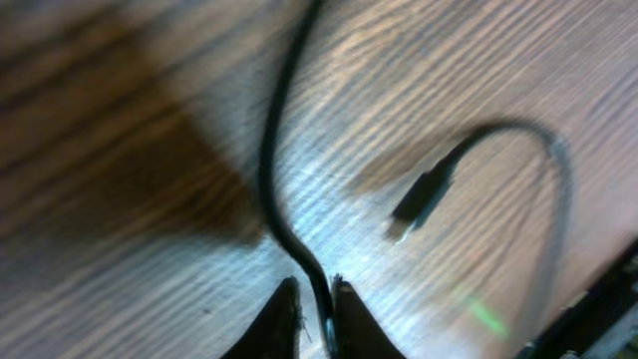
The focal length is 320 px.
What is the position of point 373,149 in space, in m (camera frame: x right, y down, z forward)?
(0.018, -0.011, 0.110)

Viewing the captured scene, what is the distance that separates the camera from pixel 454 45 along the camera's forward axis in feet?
0.350

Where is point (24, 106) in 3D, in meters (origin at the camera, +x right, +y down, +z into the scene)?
(-0.061, -0.015, 0.065)

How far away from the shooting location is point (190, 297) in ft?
0.335

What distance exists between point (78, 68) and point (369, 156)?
0.081 m

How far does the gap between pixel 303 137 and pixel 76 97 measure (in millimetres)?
55

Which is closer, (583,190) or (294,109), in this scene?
(294,109)

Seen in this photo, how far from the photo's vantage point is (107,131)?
0.074 m

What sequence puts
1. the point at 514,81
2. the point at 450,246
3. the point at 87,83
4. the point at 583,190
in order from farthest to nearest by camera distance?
the point at 583,190
the point at 450,246
the point at 514,81
the point at 87,83

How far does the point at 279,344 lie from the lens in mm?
61

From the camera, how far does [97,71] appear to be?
2.69 inches

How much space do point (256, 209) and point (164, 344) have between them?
5.5cm

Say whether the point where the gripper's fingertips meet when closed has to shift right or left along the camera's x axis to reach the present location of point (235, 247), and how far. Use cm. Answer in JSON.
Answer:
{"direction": "left", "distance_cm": 2.6}

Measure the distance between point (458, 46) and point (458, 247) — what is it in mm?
96

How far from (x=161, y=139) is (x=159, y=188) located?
0.045 feet

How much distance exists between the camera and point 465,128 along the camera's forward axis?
0.412ft

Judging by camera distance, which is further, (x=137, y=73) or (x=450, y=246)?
(x=450, y=246)

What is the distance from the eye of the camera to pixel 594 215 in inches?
8.63

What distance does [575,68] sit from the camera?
142 mm

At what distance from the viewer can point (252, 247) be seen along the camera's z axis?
105 millimetres

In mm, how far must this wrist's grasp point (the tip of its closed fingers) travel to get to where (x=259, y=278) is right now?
26

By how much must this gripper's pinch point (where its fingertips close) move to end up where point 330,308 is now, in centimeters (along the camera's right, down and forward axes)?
(0.5, 1.7, 3.2)

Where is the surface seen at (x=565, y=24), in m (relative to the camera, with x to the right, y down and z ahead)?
(0.097, -0.062, 0.127)

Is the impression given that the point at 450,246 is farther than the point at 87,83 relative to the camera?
Yes

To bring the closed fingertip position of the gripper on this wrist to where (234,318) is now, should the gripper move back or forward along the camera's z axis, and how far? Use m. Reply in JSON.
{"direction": "forward", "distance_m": 0.019}

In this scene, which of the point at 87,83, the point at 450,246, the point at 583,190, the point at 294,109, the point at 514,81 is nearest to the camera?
the point at 87,83

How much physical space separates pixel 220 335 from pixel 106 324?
37mm
